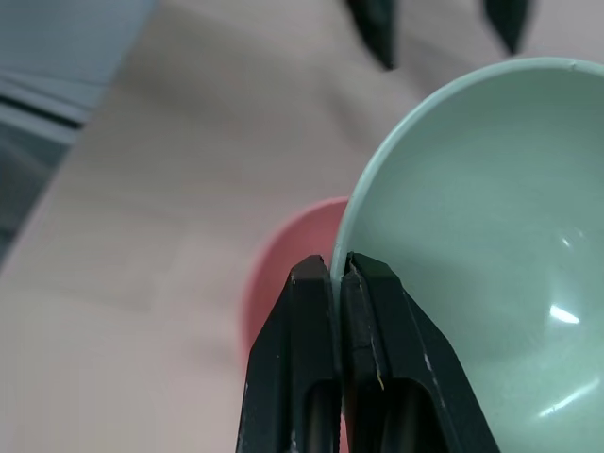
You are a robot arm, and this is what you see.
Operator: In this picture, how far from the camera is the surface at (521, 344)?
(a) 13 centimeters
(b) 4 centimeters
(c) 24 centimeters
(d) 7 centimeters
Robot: (a) 13 centimeters
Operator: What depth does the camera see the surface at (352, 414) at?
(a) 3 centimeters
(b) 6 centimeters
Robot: (b) 6 centimeters
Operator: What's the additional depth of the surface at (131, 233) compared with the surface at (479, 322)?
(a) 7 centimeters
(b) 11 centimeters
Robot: (a) 7 centimeters
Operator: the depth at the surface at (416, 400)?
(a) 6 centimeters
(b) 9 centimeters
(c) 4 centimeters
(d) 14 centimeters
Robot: (a) 6 centimeters
